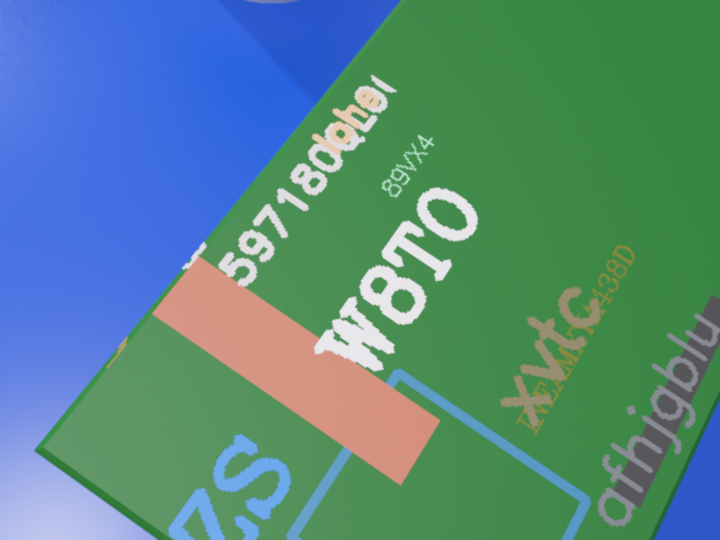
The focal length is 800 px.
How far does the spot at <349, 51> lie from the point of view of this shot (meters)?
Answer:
The depth is 0.352 metres.
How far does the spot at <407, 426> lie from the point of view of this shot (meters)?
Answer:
The depth is 0.086 metres.
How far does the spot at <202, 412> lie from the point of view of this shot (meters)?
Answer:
The depth is 0.084 metres.
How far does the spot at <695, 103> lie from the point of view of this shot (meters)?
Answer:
The depth is 0.106 metres.
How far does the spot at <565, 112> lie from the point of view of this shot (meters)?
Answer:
The depth is 0.103 metres.
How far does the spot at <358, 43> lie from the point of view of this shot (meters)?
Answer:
The depth is 0.354 metres.
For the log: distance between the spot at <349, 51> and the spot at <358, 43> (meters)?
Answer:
Roughly 0.006 metres.
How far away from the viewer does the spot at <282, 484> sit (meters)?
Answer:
Depth: 0.083 metres.
